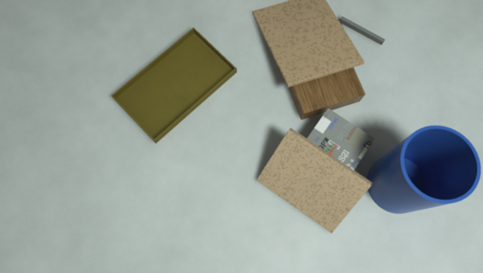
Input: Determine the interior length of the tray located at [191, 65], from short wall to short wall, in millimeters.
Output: 127
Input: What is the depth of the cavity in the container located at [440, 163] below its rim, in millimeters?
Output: 102
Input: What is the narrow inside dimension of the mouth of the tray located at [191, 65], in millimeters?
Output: 73
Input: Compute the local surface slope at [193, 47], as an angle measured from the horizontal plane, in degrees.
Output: 0
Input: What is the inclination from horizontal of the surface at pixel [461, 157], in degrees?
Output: 89
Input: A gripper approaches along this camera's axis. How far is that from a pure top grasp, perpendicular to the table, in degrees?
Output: 16
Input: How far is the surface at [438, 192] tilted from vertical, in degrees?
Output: 1
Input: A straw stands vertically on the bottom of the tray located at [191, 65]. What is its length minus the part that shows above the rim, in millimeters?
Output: 10
